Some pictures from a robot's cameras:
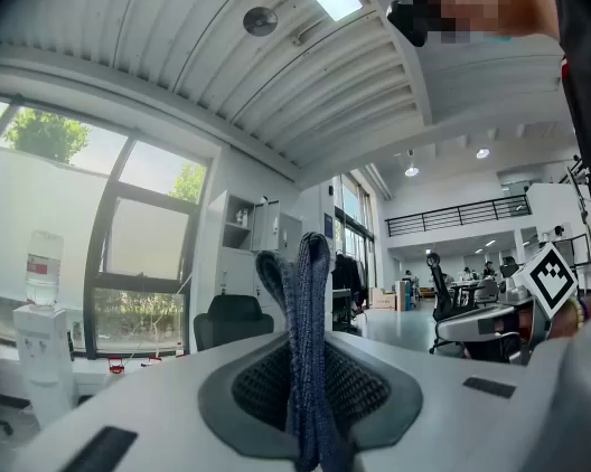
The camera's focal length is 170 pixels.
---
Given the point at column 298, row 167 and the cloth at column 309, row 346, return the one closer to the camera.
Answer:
cloth at column 309, row 346
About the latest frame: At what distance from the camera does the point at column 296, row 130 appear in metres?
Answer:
1.99
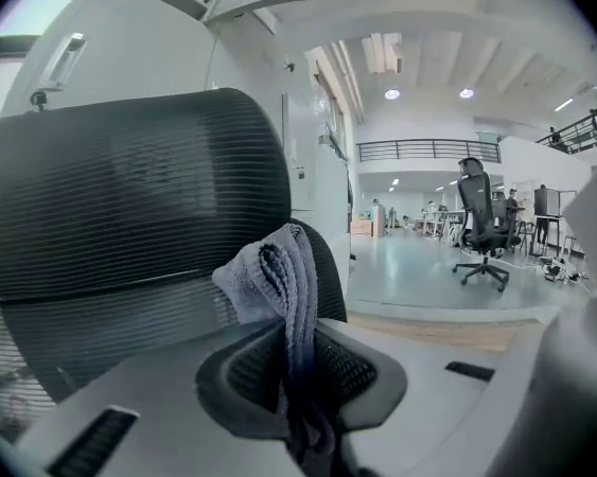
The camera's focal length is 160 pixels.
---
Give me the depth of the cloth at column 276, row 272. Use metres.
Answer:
0.10
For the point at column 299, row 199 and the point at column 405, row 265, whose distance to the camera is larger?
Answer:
point at column 405, row 265
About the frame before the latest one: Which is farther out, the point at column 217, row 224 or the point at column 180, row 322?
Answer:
point at column 180, row 322
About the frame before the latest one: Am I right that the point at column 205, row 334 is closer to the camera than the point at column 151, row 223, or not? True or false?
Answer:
True.
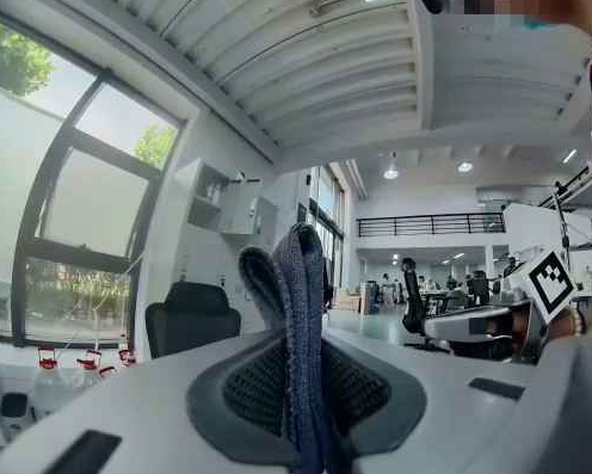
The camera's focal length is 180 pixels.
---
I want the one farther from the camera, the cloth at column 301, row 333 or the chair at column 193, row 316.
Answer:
chair
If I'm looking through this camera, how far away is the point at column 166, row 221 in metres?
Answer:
1.12
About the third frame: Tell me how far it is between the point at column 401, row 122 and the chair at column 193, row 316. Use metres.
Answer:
2.58
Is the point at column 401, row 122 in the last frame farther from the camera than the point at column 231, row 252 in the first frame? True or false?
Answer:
True.
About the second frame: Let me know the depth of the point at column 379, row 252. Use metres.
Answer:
2.64
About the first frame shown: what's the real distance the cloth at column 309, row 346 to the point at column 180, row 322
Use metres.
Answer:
2.06
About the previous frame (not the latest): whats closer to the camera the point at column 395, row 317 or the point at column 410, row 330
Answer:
point at column 410, row 330
